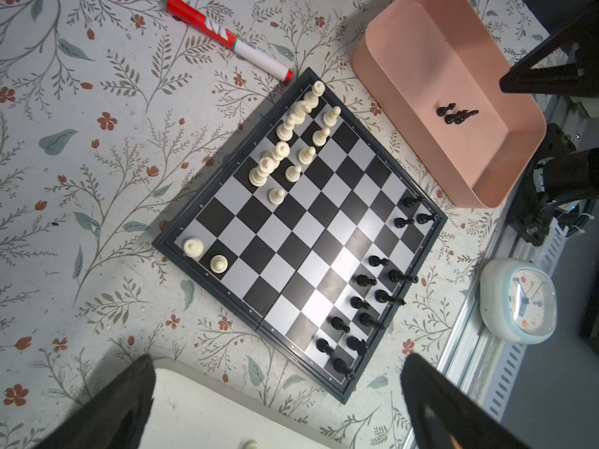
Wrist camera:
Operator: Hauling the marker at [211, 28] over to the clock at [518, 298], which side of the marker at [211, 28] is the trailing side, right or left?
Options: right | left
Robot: left
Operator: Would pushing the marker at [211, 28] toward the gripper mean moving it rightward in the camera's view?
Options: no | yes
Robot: yes
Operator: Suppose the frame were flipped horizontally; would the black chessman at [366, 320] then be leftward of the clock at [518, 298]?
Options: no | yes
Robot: no
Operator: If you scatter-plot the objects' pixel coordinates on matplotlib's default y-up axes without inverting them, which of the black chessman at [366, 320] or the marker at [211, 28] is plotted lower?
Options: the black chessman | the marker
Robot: the marker
